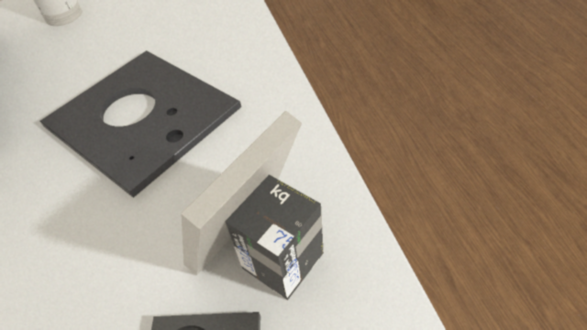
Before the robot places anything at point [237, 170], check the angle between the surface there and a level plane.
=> 20 degrees
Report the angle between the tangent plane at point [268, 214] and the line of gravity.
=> 90 degrees
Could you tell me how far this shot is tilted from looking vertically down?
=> 39 degrees
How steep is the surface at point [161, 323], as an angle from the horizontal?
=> 0 degrees
